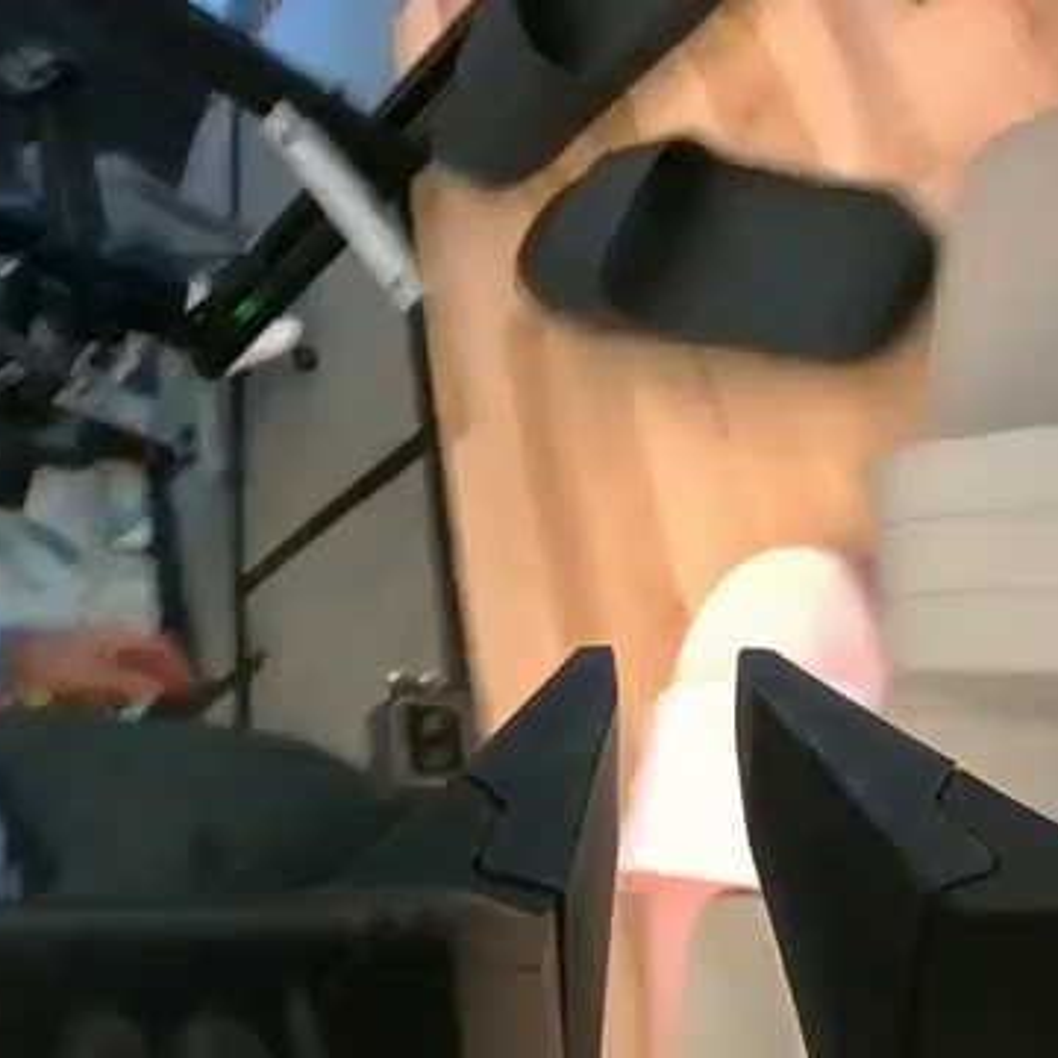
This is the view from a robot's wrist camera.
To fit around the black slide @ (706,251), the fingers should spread 0.083 m.
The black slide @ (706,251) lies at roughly 0.439 m from the camera.
